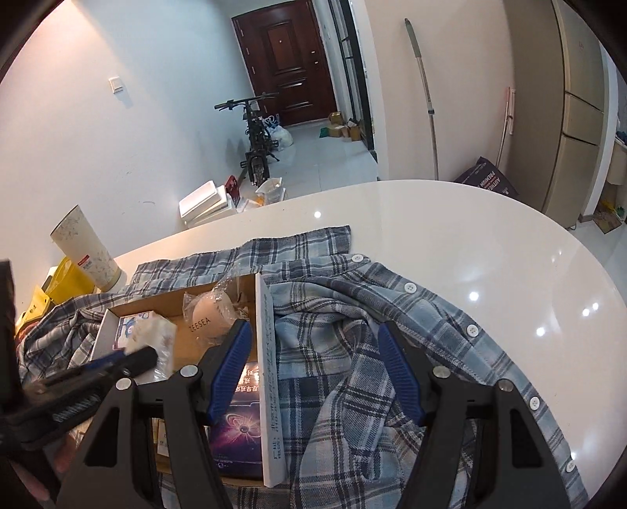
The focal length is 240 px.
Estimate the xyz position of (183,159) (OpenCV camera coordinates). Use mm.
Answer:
(-850, -675, 1328)

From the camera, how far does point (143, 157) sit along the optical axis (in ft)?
3.08

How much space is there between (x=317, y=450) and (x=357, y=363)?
0.239ft

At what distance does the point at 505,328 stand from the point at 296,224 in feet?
0.97

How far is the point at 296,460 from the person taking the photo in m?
0.14

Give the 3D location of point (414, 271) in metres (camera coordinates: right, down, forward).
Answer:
(0.110, 0.011, 0.245)

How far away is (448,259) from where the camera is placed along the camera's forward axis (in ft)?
0.80

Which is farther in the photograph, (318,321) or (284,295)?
(284,295)

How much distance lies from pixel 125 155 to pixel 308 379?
4.076ft

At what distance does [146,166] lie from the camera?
97.1 centimetres

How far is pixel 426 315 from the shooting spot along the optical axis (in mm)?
173

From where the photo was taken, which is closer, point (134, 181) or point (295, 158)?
point (134, 181)

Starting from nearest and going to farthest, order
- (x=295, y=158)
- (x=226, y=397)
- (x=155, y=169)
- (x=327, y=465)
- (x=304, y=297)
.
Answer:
(x=226, y=397) → (x=327, y=465) → (x=304, y=297) → (x=155, y=169) → (x=295, y=158)

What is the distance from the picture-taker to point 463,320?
0.602ft

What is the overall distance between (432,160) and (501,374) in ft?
4.61

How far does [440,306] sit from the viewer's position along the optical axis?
0.20m

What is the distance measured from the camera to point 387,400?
146mm

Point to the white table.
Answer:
(490,242)
